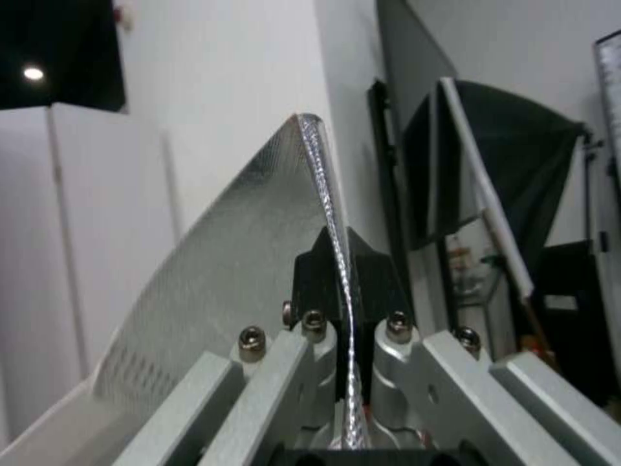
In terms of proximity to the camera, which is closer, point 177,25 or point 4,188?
point 4,188

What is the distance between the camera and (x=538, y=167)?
3.706 feet

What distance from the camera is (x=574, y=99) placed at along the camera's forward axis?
211.0cm

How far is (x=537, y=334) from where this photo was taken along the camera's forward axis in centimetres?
234.5

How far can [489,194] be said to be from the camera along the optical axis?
3.710ft

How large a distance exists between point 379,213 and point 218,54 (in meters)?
0.762

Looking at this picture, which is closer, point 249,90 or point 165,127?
point 249,90

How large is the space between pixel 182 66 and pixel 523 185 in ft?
4.595

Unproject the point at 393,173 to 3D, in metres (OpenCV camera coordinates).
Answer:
(0.249, -0.140, 0.960)

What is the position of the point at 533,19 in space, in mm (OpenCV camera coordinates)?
(1575, -1151, 2206)

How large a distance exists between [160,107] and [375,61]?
0.980 metres

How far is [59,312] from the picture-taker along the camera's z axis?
3.481ft

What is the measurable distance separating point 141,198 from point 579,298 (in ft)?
9.010

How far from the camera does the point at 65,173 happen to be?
1.128 meters

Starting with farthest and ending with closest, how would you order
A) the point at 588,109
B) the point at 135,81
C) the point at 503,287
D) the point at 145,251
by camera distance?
the point at 503,287 > the point at 588,109 > the point at 135,81 > the point at 145,251

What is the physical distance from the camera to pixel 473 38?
245.9 centimetres

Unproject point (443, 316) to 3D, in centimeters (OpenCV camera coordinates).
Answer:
(55.7, 25.8, 133.0)

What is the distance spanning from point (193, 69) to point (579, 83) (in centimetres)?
242.5

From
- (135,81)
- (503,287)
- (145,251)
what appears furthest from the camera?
(503,287)

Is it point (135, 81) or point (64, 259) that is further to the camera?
point (135, 81)

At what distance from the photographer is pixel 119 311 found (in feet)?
3.937

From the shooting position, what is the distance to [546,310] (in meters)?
2.303

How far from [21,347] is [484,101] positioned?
1.690m
